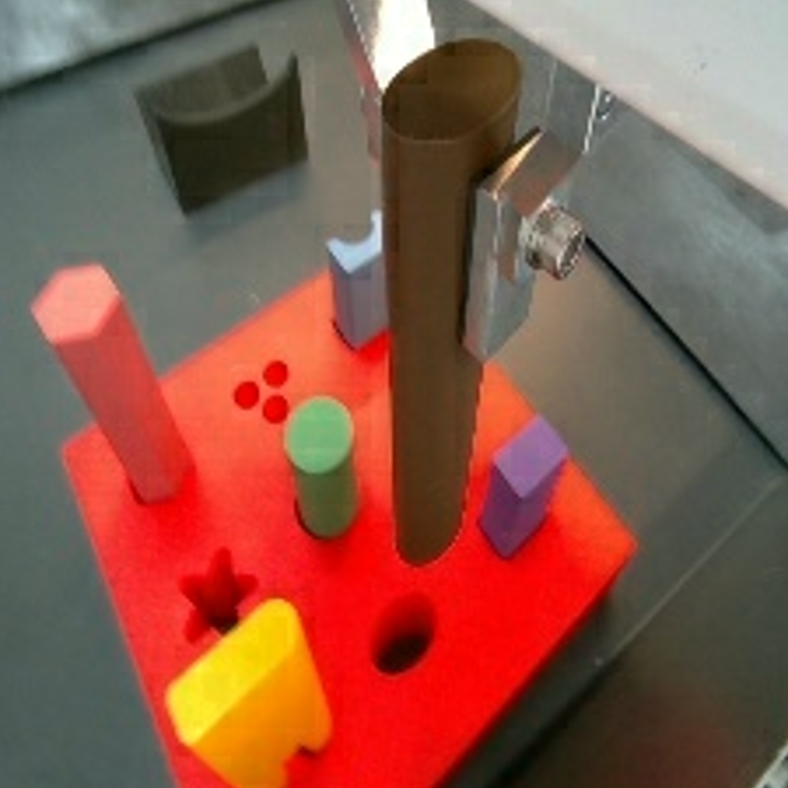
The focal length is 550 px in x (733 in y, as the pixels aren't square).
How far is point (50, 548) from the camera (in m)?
0.336
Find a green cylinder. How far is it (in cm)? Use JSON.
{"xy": [320, 436], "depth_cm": 25.7}
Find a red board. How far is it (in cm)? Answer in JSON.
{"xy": [492, 625], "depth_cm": 27.1}
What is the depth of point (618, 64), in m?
0.080
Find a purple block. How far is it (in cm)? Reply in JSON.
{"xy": [527, 467], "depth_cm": 25.3}
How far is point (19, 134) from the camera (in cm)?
51.9
